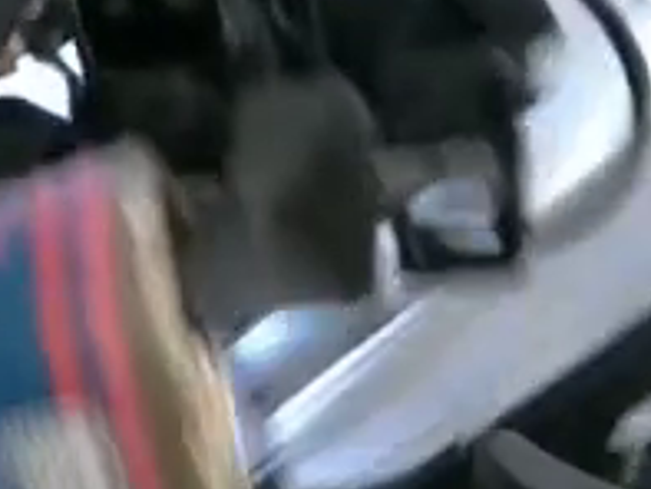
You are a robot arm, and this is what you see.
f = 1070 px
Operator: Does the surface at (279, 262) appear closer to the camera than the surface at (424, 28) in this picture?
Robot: yes
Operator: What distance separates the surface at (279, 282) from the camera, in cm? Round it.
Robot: 25 cm
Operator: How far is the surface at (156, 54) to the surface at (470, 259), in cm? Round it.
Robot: 10 cm
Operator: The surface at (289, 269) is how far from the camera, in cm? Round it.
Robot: 26 cm
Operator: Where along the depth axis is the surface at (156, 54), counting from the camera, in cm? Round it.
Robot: 29 cm
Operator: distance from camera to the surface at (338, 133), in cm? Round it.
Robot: 26 cm
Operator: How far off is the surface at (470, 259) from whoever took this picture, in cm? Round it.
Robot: 30 cm
